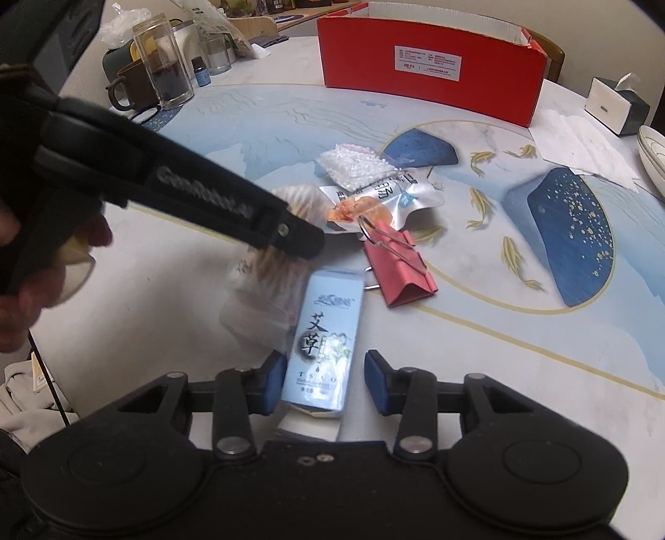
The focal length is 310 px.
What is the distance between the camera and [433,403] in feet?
0.24

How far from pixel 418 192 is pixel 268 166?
0.15 m

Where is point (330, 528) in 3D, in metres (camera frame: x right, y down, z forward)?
(0.001, 0.038, 0.037)

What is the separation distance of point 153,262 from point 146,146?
202 millimetres

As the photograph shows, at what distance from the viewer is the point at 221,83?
1.476 ft

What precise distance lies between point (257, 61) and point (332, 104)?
0.31 meters

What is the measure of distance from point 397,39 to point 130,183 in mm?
357

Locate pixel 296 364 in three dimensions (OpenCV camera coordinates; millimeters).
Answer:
(-13, 35, 133)

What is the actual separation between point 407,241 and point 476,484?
0.593 feet

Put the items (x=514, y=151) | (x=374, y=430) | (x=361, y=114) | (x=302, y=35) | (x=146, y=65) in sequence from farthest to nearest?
1. (x=302, y=35)
2. (x=146, y=65)
3. (x=361, y=114)
4. (x=514, y=151)
5. (x=374, y=430)

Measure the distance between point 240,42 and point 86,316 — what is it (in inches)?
23.00

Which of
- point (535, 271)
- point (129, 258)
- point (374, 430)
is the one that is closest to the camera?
point (374, 430)

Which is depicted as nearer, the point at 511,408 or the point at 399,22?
the point at 511,408

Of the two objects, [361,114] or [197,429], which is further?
[361,114]

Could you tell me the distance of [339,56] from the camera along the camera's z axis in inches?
12.63

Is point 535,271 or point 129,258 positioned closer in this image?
point 535,271

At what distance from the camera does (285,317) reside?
162mm

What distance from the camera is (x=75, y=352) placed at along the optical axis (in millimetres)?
196

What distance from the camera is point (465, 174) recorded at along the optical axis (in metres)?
0.25

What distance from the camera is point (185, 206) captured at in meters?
0.08

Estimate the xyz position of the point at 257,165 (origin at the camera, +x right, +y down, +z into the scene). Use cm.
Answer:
(-6.8, -11.6, 28.5)

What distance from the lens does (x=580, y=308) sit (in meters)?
0.17

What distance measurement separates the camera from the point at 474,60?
0.828 feet
